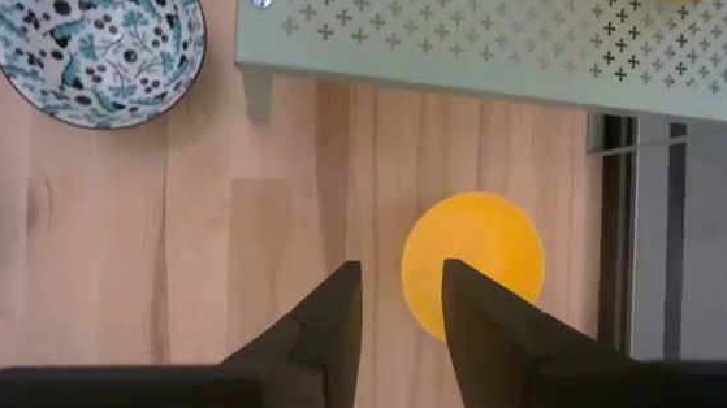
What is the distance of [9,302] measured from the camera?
297mm

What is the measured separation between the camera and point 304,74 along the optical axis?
0.20 metres

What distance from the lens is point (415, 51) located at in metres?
0.20

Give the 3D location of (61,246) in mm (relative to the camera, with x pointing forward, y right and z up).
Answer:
(304, -218, -31)

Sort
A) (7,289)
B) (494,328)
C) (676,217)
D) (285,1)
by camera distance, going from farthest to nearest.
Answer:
(676,217)
(7,289)
(285,1)
(494,328)

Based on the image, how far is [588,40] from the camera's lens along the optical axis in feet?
0.73

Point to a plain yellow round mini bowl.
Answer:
[474, 261]

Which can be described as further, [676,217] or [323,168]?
[676,217]

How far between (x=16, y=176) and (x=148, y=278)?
0.12 m

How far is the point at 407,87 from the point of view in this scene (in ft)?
0.68

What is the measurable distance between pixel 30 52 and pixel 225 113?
0.403 feet

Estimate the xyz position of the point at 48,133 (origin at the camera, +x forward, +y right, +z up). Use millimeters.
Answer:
(301, -226, 51)

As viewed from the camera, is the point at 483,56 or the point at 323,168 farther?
the point at 323,168

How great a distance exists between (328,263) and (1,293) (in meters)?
0.23

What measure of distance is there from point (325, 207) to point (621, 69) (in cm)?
22.1

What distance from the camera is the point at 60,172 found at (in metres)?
0.30

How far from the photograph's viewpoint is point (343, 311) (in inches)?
2.92

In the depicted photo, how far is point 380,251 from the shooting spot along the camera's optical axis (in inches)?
13.93
